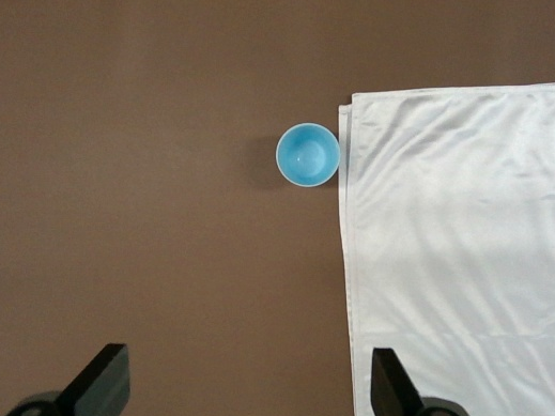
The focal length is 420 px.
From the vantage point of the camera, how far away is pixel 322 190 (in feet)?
1.914

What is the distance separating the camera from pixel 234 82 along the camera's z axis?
58.2 centimetres

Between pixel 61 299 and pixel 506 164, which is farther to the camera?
pixel 61 299

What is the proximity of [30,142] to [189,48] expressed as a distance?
0.886ft

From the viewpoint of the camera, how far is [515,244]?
0.571 m

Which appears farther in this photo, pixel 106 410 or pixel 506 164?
pixel 506 164

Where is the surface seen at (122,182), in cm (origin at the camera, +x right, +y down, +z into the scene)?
(-22.4, -3.7, 59.6)

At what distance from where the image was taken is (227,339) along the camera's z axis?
23.62 inches

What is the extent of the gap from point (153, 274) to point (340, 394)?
0.322m

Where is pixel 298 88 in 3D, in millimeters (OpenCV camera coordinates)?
(30, -167, 577)

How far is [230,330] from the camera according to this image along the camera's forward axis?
59.9 cm

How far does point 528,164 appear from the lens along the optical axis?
563mm

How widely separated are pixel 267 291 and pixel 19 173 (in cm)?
40.2

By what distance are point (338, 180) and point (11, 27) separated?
0.519 metres

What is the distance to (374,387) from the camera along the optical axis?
0.475 ft

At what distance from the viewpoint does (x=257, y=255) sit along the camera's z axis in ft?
1.943

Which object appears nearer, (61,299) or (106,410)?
(106,410)

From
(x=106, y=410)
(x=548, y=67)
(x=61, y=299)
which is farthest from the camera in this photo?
(x=61, y=299)

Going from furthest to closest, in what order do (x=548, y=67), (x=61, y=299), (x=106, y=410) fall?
(x=61, y=299), (x=548, y=67), (x=106, y=410)

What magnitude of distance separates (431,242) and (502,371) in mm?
211

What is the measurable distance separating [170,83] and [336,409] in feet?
1.720

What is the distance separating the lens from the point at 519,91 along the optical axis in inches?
21.98

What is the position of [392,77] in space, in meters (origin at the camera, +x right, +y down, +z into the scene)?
(0.158, -0.179, 0.569)
